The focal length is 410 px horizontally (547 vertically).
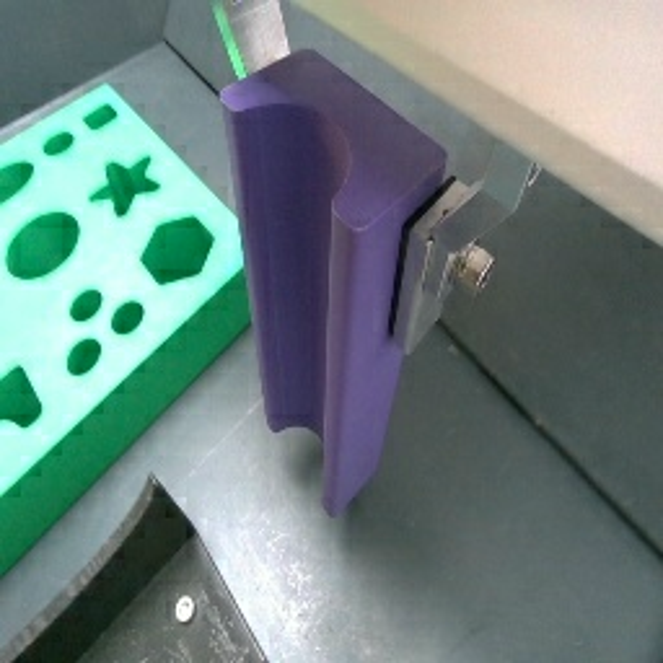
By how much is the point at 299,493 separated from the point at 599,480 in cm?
19.3

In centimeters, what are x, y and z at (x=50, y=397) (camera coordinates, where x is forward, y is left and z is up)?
(24.2, 16.5, -3.0)

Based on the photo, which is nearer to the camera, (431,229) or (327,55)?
(431,229)

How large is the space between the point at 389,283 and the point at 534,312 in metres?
0.194

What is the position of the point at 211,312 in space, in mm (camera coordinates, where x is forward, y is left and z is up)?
(281, 78, 10)

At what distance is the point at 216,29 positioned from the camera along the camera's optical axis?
445 mm

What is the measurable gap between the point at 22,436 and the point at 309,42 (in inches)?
12.92

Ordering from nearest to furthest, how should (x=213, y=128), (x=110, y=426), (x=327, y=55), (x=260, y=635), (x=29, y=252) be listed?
(x=260, y=635), (x=110, y=426), (x=29, y=252), (x=327, y=55), (x=213, y=128)

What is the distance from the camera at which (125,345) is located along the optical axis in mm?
257

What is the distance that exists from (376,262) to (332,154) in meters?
0.034

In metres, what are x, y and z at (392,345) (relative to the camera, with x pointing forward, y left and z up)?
(0.151, -0.026, -0.004)

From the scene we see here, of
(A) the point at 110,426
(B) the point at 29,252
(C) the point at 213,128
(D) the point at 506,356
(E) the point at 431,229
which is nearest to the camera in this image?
(E) the point at 431,229

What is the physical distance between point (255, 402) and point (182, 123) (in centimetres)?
27.1

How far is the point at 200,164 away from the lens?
1.330ft

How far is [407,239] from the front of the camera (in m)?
0.112

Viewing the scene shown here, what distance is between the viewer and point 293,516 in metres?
0.260

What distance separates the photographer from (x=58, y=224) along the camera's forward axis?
1.042 feet

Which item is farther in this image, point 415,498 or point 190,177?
point 190,177

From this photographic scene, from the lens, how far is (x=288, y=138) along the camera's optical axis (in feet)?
0.435

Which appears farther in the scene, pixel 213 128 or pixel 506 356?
pixel 213 128

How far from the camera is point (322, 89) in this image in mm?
128

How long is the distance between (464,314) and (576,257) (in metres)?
0.077

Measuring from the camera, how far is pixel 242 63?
0.134 metres
